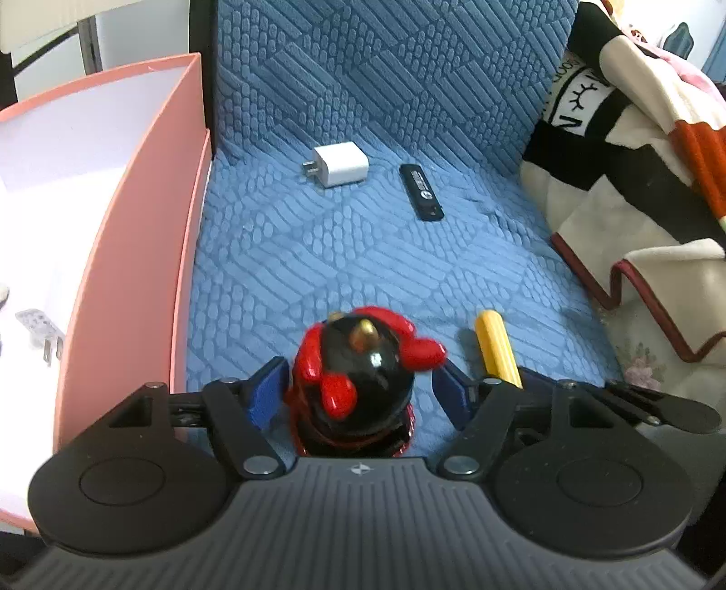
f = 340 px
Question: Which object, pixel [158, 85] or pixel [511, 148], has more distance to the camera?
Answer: pixel [511, 148]

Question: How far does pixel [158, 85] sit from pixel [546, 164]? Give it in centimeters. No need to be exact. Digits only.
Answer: 43

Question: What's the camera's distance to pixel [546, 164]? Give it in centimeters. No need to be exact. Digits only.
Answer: 36

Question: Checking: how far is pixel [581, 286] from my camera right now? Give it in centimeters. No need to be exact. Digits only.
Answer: 30

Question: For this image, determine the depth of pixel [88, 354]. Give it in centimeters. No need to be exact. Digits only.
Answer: 8

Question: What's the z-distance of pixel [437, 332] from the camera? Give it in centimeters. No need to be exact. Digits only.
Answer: 25

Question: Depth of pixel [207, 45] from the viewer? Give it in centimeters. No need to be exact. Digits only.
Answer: 24

